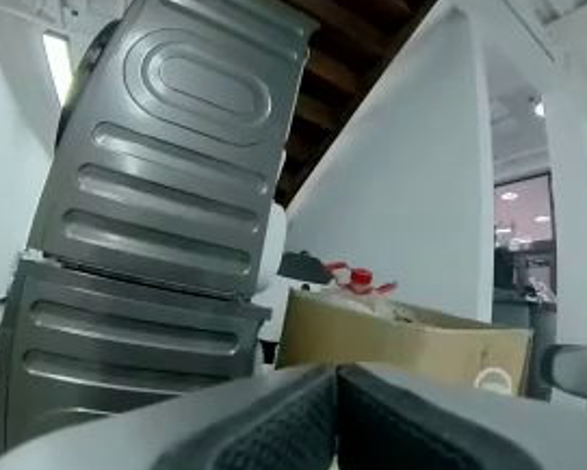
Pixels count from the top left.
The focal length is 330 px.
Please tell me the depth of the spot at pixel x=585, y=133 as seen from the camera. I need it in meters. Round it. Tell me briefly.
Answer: It's 1.4 metres away.
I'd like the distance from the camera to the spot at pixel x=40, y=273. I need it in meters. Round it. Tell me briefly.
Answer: That's 0.5 metres.
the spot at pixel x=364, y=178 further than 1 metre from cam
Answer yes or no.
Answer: Yes.
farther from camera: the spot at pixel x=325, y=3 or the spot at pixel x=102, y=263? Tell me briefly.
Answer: My answer is the spot at pixel x=325, y=3.
